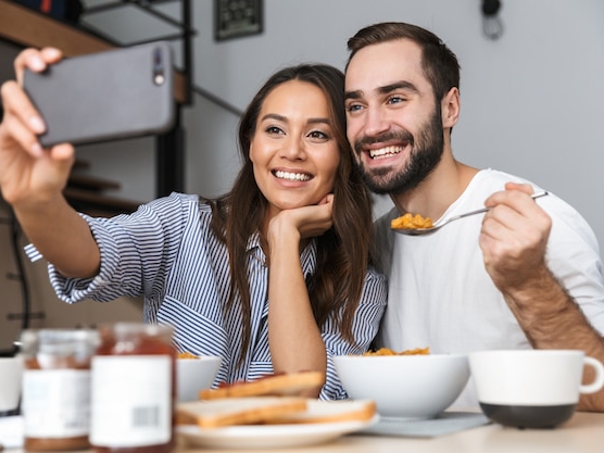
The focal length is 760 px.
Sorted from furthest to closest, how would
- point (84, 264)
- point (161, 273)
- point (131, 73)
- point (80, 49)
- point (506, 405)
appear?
point (80, 49)
point (161, 273)
point (84, 264)
point (506, 405)
point (131, 73)

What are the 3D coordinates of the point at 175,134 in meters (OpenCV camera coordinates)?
(-0.76, -0.55, 4.54)

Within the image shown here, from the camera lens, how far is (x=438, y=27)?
4016 millimetres

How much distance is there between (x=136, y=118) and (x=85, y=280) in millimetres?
598

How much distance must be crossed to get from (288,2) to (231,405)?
3.99 m

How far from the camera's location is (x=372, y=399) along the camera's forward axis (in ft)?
3.00

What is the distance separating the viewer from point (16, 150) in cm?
89

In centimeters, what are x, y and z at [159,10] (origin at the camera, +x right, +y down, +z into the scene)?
(-93, -141, 494)

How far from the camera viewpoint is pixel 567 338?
1.25 m

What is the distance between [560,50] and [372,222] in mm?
2387

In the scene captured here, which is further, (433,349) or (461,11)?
(461,11)

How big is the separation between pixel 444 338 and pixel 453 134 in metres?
2.49

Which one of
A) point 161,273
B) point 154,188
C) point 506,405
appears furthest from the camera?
point 154,188

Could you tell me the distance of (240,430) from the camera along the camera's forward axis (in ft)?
2.23

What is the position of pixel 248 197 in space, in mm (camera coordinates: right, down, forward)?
(-126, -69, 1776)

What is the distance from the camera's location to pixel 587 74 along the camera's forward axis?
3.60 m

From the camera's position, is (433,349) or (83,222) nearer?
(83,222)

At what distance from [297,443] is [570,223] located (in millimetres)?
998

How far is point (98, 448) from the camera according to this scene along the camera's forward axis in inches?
24.1

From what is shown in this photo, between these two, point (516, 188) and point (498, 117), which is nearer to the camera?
point (516, 188)

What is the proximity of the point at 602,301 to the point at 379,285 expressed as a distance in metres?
0.46

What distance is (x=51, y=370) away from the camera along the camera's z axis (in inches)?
26.0

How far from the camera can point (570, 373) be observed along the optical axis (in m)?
0.81
